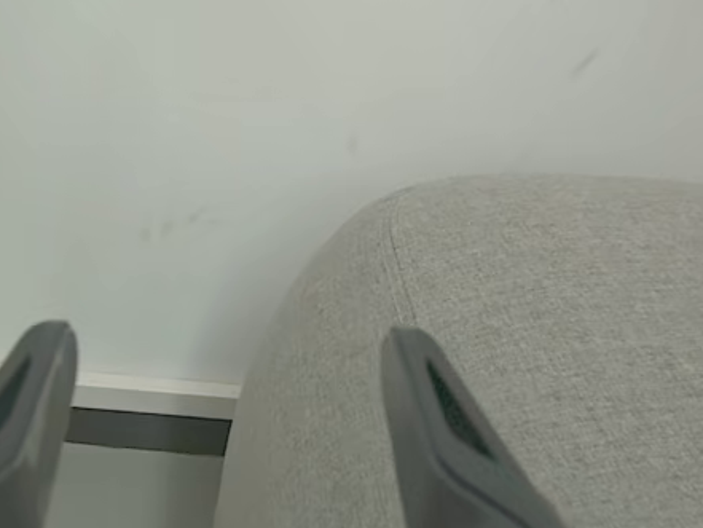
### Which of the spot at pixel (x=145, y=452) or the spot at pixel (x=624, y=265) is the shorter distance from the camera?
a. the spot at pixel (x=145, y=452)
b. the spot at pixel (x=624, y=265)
b.

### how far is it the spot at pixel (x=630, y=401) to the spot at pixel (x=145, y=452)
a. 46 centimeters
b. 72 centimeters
a.

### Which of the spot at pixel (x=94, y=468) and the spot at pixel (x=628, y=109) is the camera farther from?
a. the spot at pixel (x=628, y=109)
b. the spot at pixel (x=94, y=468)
b.

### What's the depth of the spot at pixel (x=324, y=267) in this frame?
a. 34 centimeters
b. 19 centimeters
a.

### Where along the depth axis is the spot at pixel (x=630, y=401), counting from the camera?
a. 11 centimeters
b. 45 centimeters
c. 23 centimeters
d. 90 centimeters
c.

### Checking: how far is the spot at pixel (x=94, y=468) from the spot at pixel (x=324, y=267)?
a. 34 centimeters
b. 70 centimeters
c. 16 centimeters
a.

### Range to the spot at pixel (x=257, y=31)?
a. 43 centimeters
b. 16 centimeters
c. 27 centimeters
a.

